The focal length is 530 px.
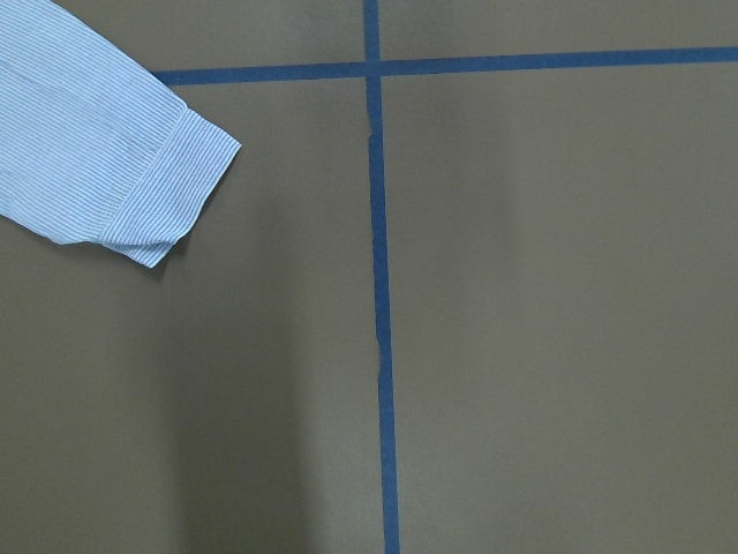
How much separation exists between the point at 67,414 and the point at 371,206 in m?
0.243

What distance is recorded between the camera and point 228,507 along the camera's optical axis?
351 millimetres

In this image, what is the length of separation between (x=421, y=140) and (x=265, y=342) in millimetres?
168

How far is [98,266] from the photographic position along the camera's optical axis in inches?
13.89

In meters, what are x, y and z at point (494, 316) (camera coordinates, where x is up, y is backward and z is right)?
(-0.027, -0.352, 0.082)

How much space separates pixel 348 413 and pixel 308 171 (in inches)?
6.38

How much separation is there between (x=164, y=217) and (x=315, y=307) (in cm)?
11.3

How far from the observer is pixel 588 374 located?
1.155 feet

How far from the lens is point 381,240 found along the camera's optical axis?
1.155ft

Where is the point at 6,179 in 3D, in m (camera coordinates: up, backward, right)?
(0.063, -0.349, -0.239)

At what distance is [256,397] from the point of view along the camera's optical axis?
0.351 m

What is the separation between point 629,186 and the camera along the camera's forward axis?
0.353m

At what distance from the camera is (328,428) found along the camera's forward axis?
0.351 m

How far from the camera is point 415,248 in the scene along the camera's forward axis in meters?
0.352

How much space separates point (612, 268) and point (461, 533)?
202 millimetres

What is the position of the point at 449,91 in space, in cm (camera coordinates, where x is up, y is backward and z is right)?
(12.1, -35.2, 5.2)

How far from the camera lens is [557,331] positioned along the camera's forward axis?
1.155 ft

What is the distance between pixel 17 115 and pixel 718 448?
51.4 centimetres
